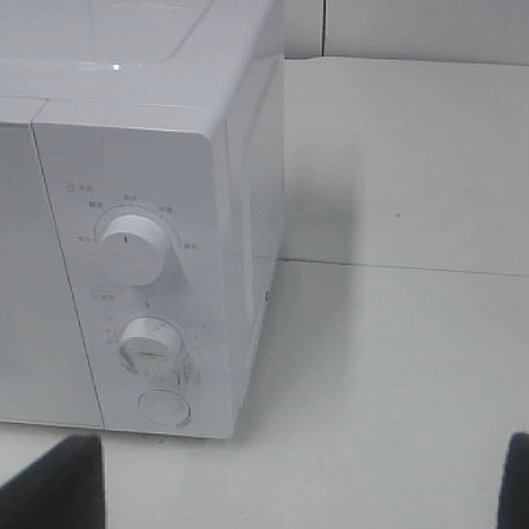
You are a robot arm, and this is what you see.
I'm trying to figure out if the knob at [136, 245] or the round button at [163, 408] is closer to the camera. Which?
the knob
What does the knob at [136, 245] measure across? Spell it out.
thirty-five millimetres
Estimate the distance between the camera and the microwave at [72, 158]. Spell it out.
three hundred fifty-seven millimetres
